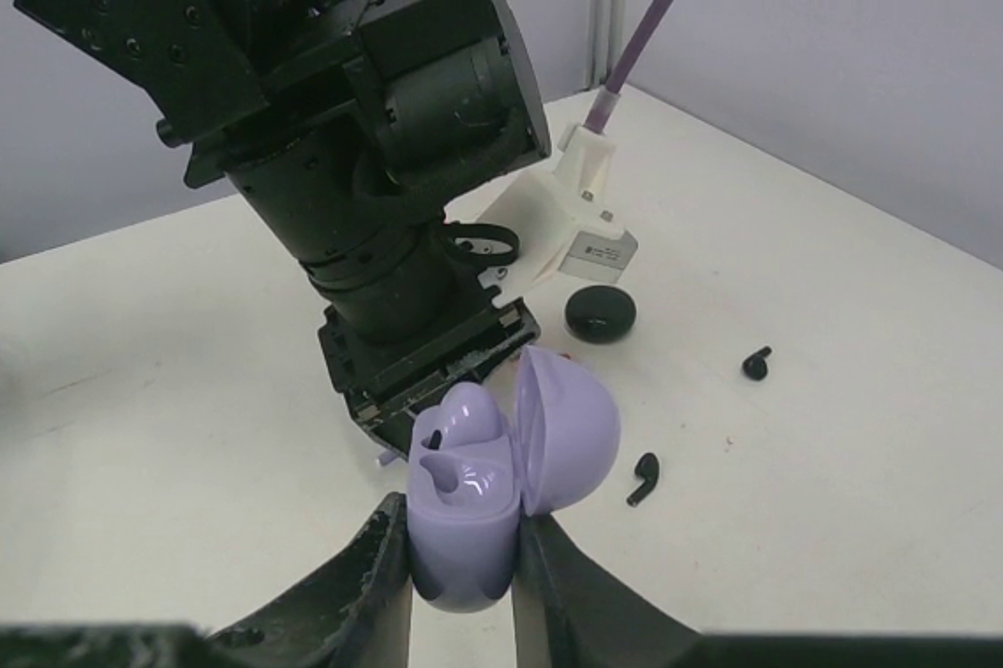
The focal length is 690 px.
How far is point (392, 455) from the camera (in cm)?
40.8
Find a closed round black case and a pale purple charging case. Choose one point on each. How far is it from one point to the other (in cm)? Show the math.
Closed round black case: at (600, 312), depth ≈ 46.9 cm
Pale purple charging case: at (466, 499), depth ≈ 12.0 cm
Gap in the image plane ≈ 12.7 cm
Depth gap = 46.9 - 12.0 = 34.9 cm
Total distance = sqrt(gap in the image plane^2 + depth gap^2) = sqrt(12.7^2 + 34.9^2) = 37.1 cm
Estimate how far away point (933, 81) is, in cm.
52.0
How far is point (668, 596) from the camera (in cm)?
34.0
